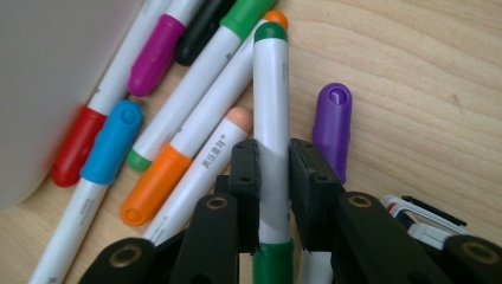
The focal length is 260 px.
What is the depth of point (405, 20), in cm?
13.1
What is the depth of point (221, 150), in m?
0.126
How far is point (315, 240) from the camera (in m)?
0.077
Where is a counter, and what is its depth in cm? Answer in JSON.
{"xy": [428, 77], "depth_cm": 12.6}
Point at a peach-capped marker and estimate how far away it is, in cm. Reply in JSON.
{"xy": [207, 172], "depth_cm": 12.6}
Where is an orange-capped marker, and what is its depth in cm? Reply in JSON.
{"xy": [154, 185], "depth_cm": 12.8}
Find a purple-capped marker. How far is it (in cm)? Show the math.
Pixel: (332, 126)
Opposite edges: (312, 131), (349, 133)
Span in the image = √((349 − 312)² + (133 − 131)²) = 37 px
Actual span ≈ 1.7 cm
Distance = focal length × actual span ÷ span in the image = 260 × 1.7 ÷ 37 = 11.9 cm
